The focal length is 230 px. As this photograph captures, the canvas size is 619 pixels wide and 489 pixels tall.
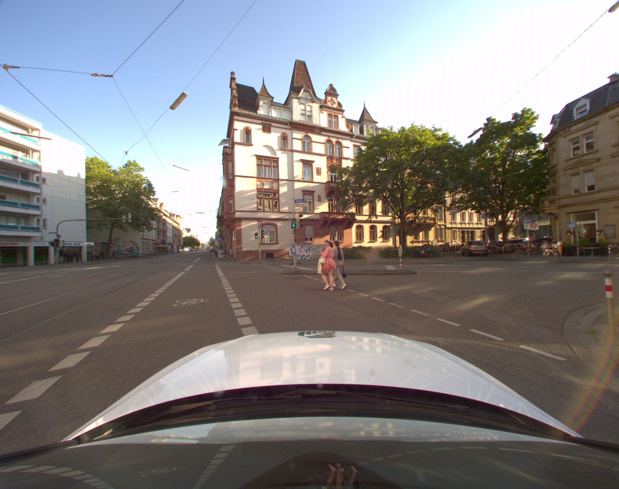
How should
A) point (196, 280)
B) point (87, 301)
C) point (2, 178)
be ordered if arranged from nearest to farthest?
point (87, 301) < point (196, 280) < point (2, 178)

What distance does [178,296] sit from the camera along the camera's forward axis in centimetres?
739

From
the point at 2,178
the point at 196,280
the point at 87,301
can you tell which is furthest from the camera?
the point at 2,178

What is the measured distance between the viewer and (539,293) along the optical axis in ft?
22.6

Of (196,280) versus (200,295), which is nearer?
(200,295)

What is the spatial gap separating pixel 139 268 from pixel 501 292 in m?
24.2

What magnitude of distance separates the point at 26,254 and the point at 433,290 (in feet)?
169

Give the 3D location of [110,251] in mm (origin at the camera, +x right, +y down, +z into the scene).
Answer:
(-43950, 1849, 50023)

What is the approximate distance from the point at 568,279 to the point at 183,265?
2562 cm

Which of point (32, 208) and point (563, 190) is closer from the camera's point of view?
point (563, 190)

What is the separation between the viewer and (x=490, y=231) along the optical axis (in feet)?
150

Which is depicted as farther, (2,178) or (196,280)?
(2,178)

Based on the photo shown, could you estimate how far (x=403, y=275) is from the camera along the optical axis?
36.1 ft

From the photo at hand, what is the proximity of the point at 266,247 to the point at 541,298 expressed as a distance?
971 inches

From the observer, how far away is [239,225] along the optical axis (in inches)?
1048

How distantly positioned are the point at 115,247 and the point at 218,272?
5196 cm

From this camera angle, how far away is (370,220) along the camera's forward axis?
91.6 ft

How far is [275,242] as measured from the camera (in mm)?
28668

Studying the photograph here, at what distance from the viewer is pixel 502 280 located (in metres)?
9.07

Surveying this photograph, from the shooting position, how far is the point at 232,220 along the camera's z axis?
91.0 feet

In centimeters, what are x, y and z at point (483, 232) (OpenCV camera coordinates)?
(3316, -197, 4523)

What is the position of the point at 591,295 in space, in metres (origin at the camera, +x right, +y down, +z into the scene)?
(7.88, 1.47, 6.57)

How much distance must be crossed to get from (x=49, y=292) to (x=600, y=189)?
125ft
